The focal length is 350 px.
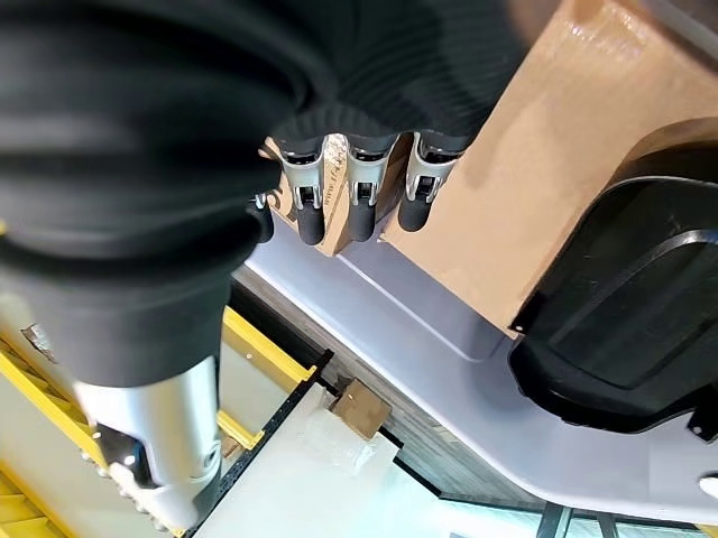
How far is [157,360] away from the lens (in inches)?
2.45

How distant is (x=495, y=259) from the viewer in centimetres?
32.8

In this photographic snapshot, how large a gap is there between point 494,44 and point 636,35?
17.4 centimetres

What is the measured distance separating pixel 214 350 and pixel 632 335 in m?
0.322

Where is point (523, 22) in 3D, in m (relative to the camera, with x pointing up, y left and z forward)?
(0.048, -0.033, 0.065)

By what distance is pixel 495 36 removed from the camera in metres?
0.066

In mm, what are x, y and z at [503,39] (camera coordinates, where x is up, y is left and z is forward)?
(47, -30, 67)

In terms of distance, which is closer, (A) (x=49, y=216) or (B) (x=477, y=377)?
(A) (x=49, y=216)

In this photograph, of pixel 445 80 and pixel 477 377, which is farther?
pixel 477 377

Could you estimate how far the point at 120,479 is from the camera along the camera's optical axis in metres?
0.074

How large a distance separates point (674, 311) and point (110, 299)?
0.324 metres

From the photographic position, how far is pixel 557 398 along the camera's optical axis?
1.206 feet

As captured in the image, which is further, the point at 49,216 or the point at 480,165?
the point at 480,165

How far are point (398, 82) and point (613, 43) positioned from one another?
0.609ft

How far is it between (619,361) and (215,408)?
1.119 feet

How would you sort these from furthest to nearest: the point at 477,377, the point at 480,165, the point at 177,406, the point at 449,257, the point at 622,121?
1. the point at 477,377
2. the point at 449,257
3. the point at 480,165
4. the point at 622,121
5. the point at 177,406

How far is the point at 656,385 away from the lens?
292mm

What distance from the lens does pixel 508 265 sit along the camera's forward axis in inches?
12.79

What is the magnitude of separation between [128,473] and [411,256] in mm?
335

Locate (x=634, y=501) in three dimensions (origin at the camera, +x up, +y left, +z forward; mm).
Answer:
(-197, -267, 323)

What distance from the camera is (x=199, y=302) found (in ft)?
0.199

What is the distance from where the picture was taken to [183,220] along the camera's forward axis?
0.053 meters

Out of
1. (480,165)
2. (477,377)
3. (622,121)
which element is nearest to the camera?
(622,121)
